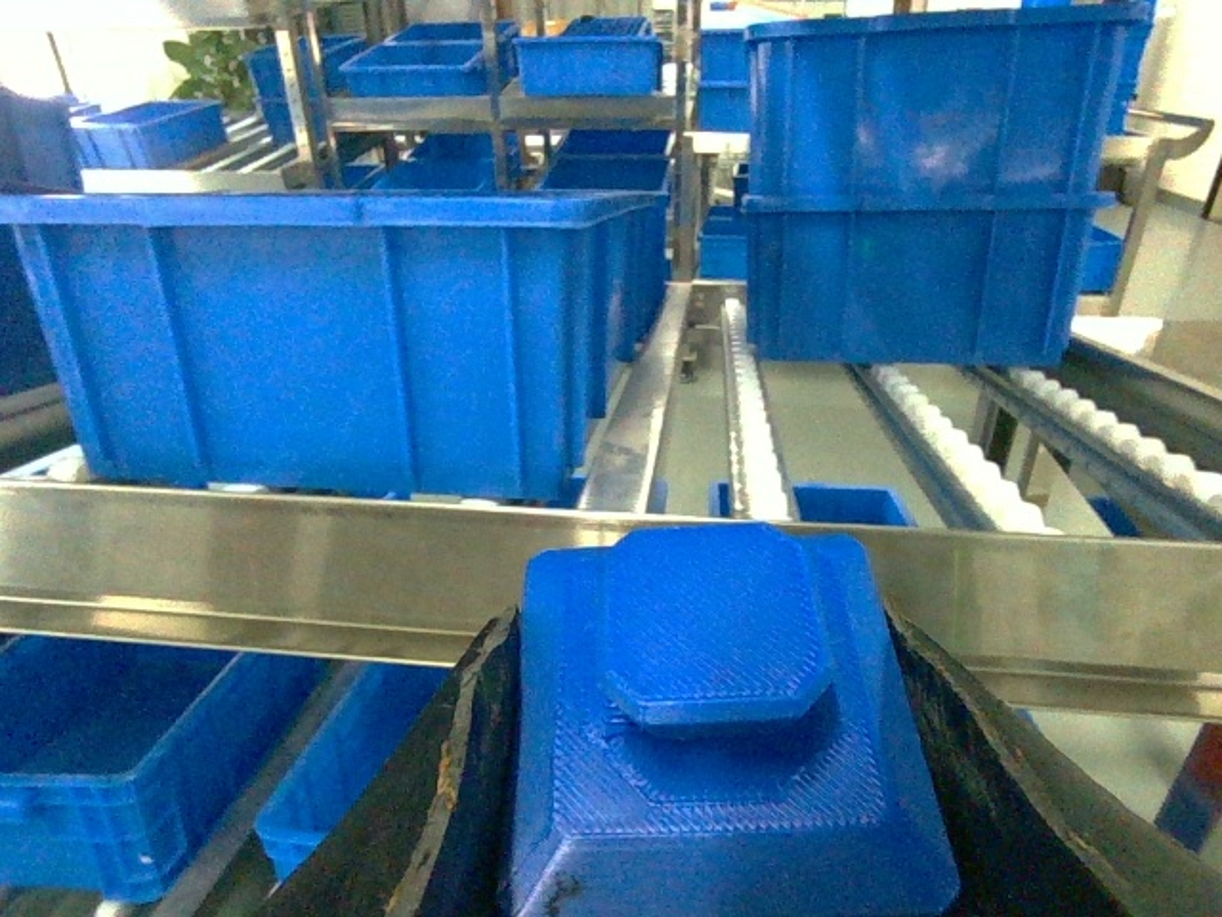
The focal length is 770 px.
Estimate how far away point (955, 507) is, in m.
0.512
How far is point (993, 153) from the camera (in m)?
0.727
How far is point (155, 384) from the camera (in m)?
0.458
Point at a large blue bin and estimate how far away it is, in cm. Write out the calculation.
Location: (367, 342)
Edge pixels: (51, 343), (587, 347)
Span in the image = sqrt((587 - 51)^2 + (347 - 343)^2) = 536 px
Real span ≈ 31.6 cm
Distance = focal length * real span / span in the image = 770 * 31.6 / 536 = 45.4 cm
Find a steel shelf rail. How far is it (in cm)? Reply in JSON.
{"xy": [1169, 507], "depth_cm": 52.6}
